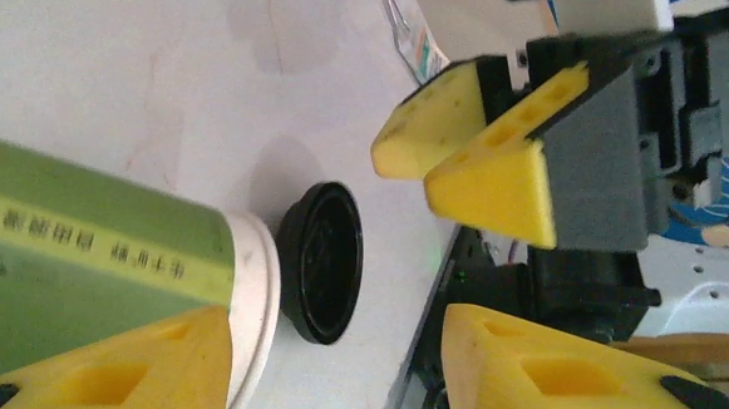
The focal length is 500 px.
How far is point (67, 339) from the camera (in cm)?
12.5
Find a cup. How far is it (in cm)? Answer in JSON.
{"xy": [77, 249], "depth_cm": 12.6}
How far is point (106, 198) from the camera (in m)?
0.140
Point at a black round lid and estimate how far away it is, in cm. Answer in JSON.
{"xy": [320, 261], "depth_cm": 29.1}
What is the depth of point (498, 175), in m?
0.147
